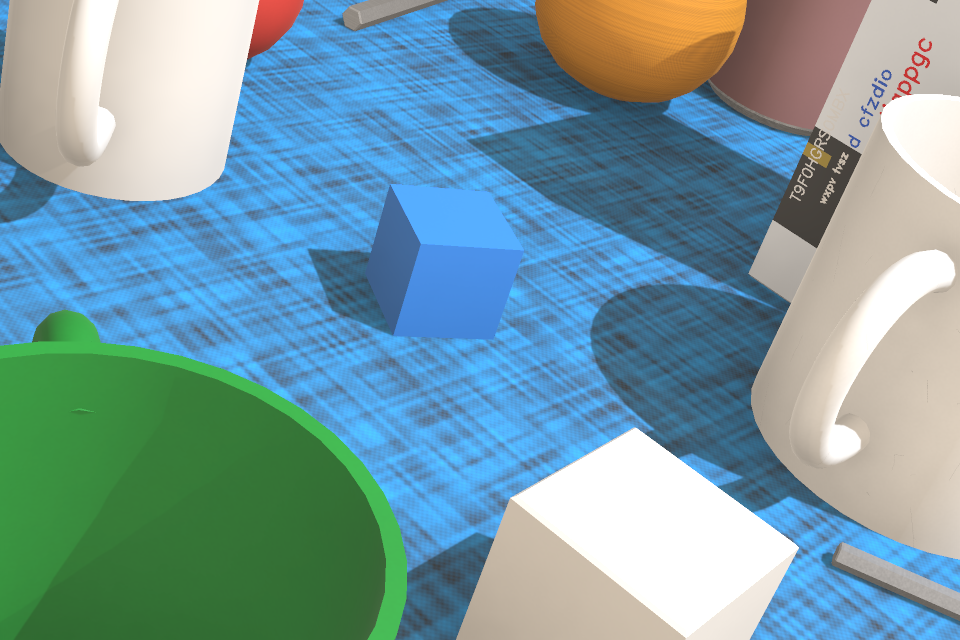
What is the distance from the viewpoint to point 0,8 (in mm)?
478

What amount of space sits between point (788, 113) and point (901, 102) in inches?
7.76

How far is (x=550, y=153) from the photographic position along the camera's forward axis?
50.4cm

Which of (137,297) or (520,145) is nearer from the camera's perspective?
(137,297)

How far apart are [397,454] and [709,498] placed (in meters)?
0.084

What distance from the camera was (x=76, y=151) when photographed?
1.172 feet

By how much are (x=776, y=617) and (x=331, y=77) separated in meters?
0.261

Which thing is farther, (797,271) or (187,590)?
(797,271)

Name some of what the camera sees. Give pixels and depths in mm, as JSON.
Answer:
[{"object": "block", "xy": [442, 262], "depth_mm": 373}]

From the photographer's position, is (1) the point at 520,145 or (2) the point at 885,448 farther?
(1) the point at 520,145

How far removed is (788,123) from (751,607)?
0.330 m

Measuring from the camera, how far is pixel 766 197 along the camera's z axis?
524 millimetres

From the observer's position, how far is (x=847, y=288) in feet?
1.189

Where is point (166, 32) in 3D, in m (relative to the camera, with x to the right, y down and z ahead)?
(-0.082, -0.075, 0.376)

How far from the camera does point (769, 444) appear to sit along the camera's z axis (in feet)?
1.279

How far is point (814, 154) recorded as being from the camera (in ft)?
1.450

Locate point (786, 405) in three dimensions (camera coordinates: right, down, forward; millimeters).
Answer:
(82, 23, 383)

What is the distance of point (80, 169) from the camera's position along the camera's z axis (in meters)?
0.395
